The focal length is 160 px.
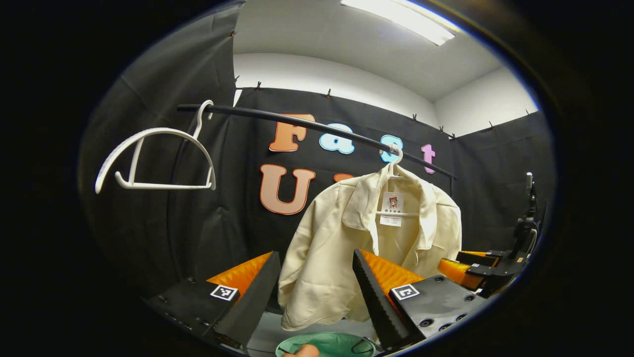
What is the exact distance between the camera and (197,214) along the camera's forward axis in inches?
24.46

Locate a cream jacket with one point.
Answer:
[366,248]

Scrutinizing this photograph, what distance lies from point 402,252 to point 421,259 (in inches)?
1.98

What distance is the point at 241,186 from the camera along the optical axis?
89.8 cm

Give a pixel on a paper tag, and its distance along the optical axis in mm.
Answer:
(392, 208), 327 mm

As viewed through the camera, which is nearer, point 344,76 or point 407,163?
point 407,163

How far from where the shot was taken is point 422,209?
10.22 inches

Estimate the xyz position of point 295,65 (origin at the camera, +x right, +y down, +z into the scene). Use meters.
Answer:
(-0.281, -1.748, 1.562)

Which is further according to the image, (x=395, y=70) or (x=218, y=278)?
(x=395, y=70)

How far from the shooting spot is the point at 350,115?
1.00 meters

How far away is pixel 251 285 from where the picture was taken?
0.243 feet

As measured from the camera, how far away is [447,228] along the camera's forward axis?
0.24 metres

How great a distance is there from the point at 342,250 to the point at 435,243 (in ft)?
0.71

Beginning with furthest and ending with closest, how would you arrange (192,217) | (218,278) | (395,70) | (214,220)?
(395,70) → (214,220) → (192,217) → (218,278)

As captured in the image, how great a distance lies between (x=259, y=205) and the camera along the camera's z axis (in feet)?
2.89

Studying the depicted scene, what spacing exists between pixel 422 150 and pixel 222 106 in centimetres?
119.8

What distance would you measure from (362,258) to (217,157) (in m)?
0.94

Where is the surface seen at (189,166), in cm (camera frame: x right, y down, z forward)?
(-56.6, -7.2, 53.3)

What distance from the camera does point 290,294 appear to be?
320mm

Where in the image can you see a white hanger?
(395, 162)

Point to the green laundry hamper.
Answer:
(327, 343)

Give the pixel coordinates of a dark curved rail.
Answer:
(317, 126)
